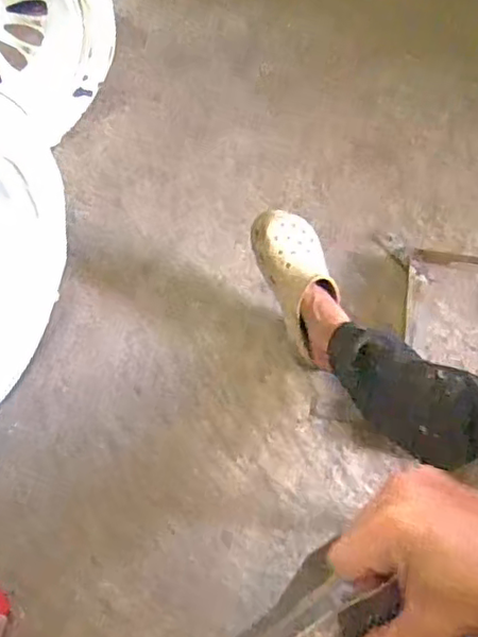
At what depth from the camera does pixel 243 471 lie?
1.018 m

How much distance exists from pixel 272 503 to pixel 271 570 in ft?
0.288

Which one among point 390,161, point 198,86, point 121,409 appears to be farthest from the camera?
point 198,86

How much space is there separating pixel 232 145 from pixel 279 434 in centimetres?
70.2

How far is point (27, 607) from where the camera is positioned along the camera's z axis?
92.5cm

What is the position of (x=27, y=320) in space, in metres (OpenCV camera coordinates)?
(-0.365, 0.001, 1.108)

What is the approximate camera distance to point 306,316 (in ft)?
3.470

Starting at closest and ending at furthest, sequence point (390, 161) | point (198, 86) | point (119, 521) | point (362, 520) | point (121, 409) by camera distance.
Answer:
point (362, 520), point (119, 521), point (121, 409), point (390, 161), point (198, 86)

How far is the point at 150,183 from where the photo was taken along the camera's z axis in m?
1.488

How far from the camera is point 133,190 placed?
1478 millimetres

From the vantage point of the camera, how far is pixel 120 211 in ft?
4.752

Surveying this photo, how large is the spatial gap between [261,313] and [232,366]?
0.393 feet

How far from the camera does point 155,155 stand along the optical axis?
5.004 ft

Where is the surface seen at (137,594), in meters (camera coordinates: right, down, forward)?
(-0.136, 0.355, 0.916)

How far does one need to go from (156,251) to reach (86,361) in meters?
0.265

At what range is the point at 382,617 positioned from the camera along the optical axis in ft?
1.165

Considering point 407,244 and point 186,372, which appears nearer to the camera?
point 186,372

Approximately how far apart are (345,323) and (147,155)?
2.397 ft

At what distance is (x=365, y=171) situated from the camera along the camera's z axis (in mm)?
1417

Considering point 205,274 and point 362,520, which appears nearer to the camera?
point 362,520

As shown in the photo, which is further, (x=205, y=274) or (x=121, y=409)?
(x=205, y=274)

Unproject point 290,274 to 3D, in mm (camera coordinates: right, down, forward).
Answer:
(81, -73, 1046)

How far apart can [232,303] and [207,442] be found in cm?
26.9
